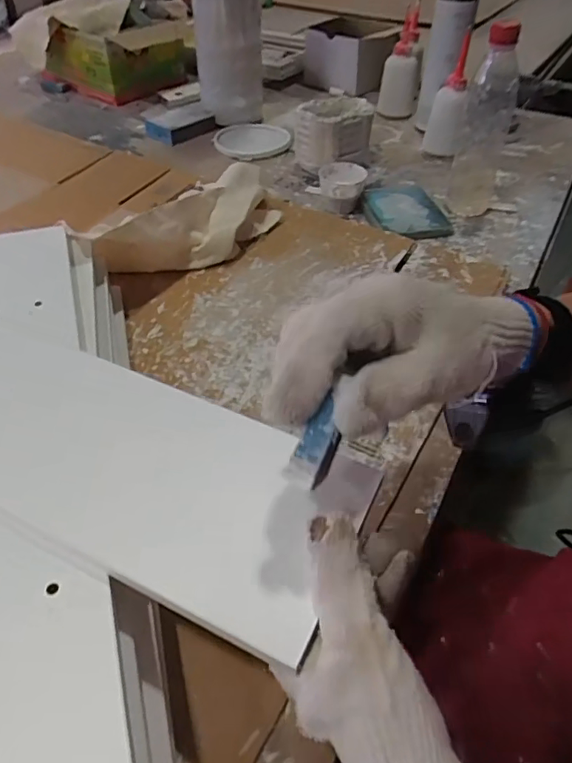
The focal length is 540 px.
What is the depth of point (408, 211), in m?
0.739
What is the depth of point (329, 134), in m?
0.786
